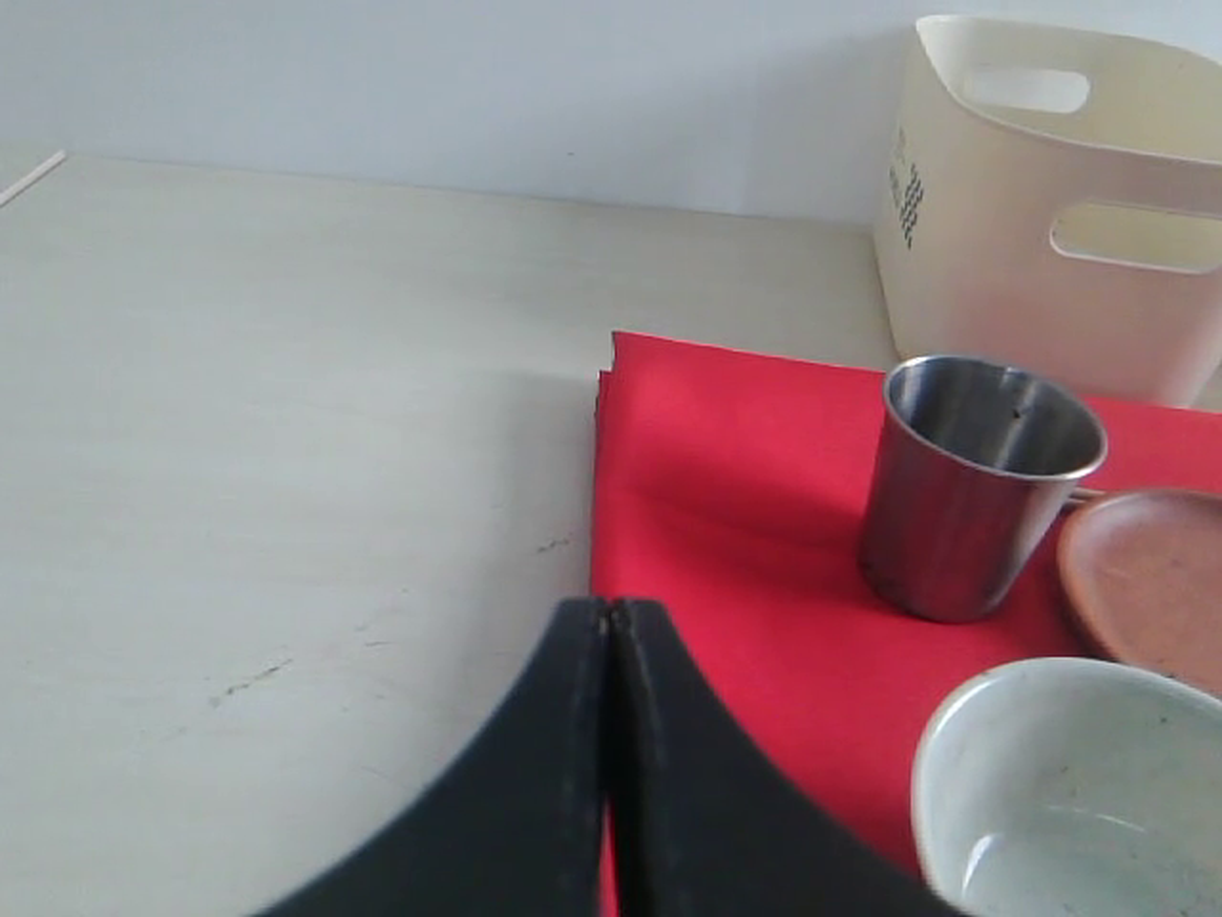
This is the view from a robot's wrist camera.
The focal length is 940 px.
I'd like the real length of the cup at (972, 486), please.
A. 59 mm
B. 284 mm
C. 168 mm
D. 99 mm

D. 99 mm

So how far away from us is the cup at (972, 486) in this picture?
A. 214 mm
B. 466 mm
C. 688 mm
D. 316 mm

D. 316 mm

